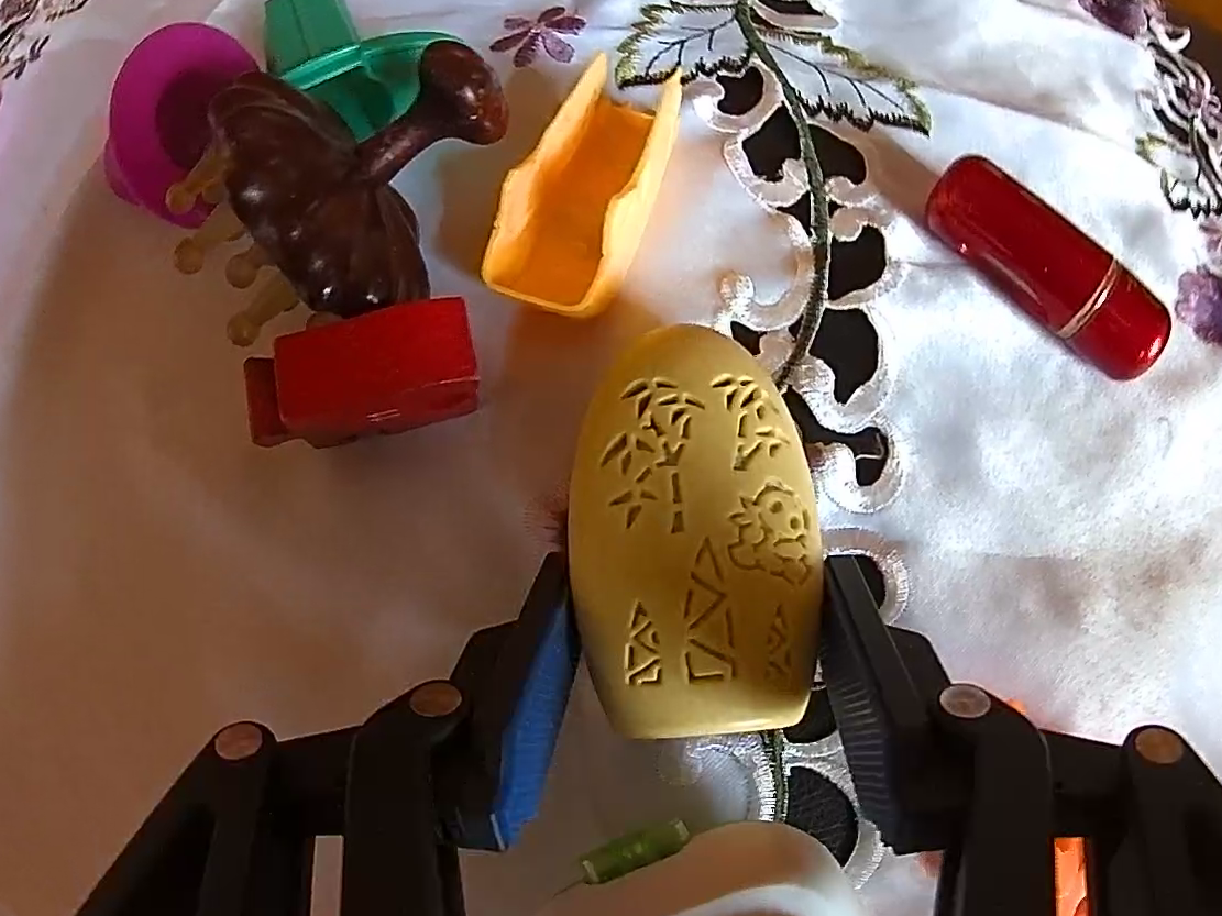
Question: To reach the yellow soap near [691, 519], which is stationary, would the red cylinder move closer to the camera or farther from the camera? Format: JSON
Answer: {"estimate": "closer"}

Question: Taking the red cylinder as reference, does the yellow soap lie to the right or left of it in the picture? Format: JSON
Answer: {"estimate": "left"}

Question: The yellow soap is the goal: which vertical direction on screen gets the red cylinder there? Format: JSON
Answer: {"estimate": "down"}

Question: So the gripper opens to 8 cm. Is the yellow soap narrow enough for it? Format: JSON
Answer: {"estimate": true}

